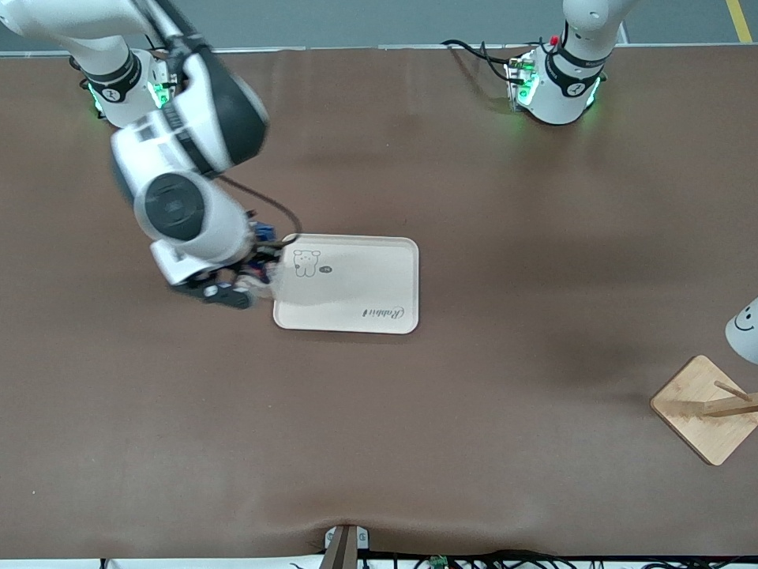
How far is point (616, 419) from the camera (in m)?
1.022
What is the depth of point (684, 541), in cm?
94.4
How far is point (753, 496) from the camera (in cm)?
96.6
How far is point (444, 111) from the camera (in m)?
1.286
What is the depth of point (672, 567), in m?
0.941
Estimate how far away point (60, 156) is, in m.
1.256
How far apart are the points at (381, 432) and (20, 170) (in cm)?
104.3
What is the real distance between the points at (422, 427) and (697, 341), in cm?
59.9
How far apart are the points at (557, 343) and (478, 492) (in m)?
0.343
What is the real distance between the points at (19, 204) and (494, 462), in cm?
119.2
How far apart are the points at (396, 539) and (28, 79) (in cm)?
140.5
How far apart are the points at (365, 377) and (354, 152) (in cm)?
53.4
